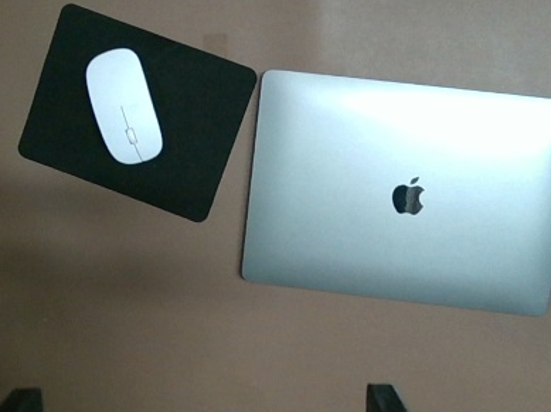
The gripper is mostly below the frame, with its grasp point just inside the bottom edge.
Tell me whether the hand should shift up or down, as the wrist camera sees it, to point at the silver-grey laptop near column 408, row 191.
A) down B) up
B) up
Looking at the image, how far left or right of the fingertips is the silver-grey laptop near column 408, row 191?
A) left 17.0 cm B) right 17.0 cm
B) right 17.0 cm
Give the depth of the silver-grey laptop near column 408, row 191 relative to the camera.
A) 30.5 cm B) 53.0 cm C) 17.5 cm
B) 53.0 cm
